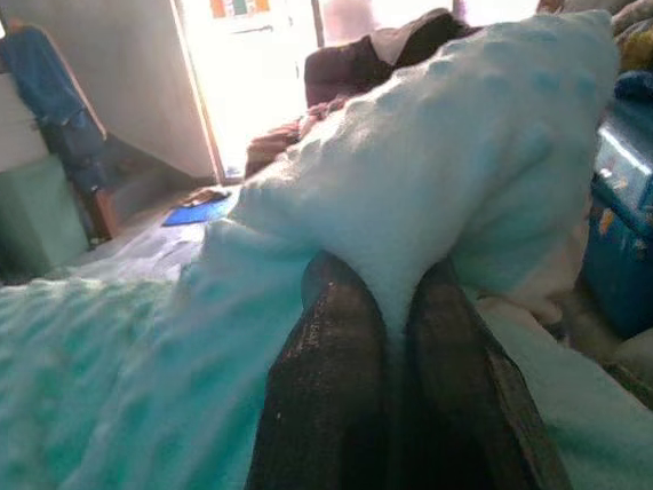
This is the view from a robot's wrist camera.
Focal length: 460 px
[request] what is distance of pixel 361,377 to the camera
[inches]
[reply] Pixel 361,377 sits about 2.4 inches away.
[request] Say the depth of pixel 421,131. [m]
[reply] That's 0.098 meters.
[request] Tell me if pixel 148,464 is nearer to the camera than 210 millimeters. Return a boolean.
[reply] true
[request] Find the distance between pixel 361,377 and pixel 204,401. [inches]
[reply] roughly 1.9 inches
